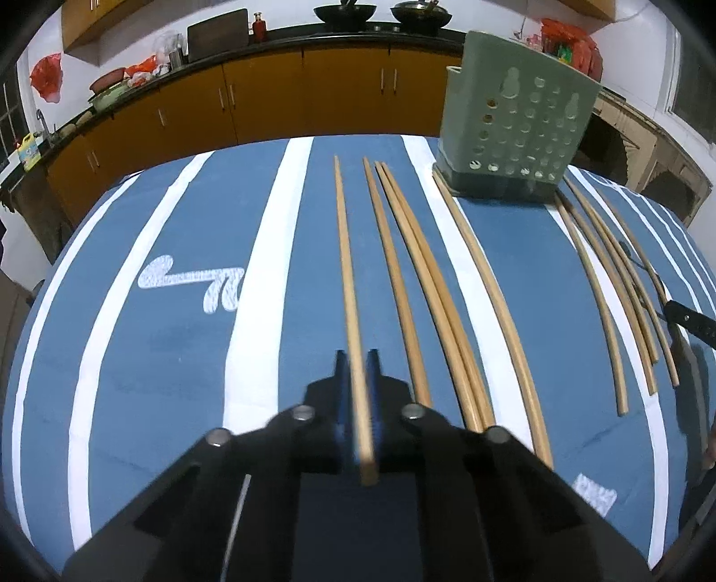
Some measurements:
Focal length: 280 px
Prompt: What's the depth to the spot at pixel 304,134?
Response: 121 centimetres

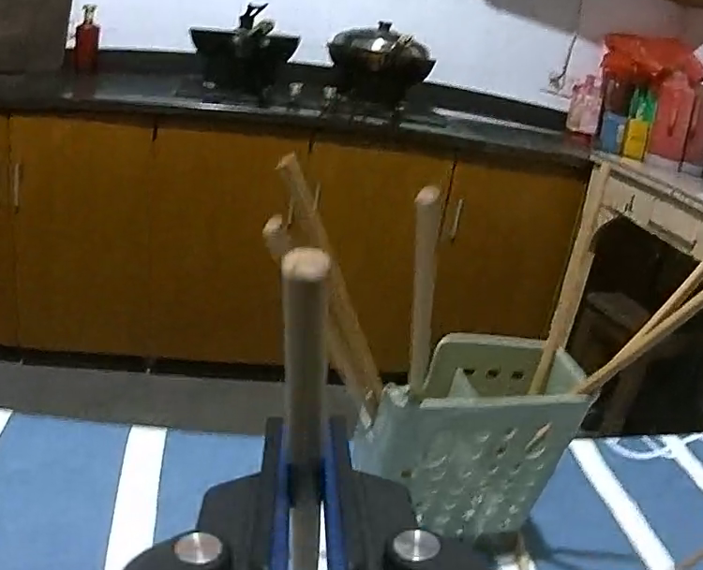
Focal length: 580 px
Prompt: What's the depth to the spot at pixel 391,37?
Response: 152 centimetres

